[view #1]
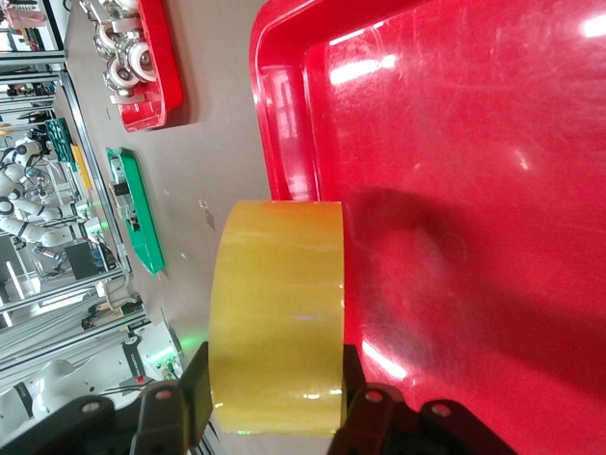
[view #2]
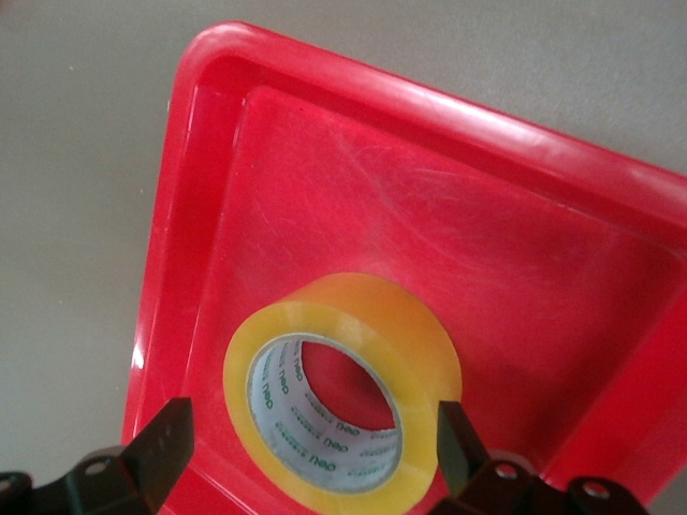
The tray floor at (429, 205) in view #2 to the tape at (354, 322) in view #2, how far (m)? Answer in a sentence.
Going straight from the tray floor at (429, 205) in view #2 to the tape at (354, 322) in view #2 covers 0.07 m.
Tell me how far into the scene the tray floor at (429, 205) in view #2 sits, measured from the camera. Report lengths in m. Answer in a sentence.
In camera coordinates, the tray floor at (429, 205) in view #2 has a depth of 0.19 m.
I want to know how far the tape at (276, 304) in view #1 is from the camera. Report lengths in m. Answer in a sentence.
Looking through the camera, the tape at (276, 304) in view #1 is about 0.13 m away.
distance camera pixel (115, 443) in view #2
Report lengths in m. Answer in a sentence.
The photo places pixel (115, 443) in view #2 at a depth of 0.37 m.
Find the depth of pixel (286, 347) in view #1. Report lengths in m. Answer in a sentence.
From the lens, pixel (286, 347) in view #1 is about 0.12 m away.
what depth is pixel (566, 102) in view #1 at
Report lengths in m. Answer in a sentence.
Measured from the camera, pixel (566, 102) in view #1 is 0.13 m away.
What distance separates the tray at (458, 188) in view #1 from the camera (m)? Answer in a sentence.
The scene depth at the tray at (458, 188) in view #1 is 0.18 m.
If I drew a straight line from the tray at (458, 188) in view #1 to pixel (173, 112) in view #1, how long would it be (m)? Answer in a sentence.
Taking depth into account, the tray at (458, 188) in view #1 and pixel (173, 112) in view #1 are 0.45 m apart.
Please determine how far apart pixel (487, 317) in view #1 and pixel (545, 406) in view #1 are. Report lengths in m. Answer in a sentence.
In the real scene, pixel (487, 317) in view #1 and pixel (545, 406) in view #1 are separated by 0.05 m, point to point.
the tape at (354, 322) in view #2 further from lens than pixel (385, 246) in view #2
No
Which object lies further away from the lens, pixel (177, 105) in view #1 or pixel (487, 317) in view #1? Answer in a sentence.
Given pixel (177, 105) in view #1 and pixel (487, 317) in view #1, the farther one from the lens is pixel (177, 105) in view #1.
